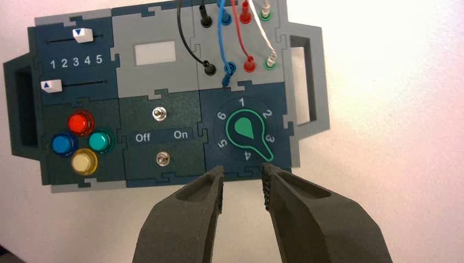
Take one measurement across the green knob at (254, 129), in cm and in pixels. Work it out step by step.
True size ~ 3.7 cm
Opposite edges: (245, 148), (261, 117)
Size in the image = sqrt((261 - 245)**2 + (148 - 117)**2) = 35 px
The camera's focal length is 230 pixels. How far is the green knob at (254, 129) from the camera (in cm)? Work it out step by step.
Distance from the camera = focal length * true size / size in the image = 230 * 3.7 / 35 = 24.3 cm
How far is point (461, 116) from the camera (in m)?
0.336
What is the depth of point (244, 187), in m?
0.358
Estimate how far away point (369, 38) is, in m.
0.344
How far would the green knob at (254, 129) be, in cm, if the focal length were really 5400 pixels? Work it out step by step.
Distance from the camera = focal length * true size / size in the image = 5400 * 3.7 / 35 = 570.9 cm
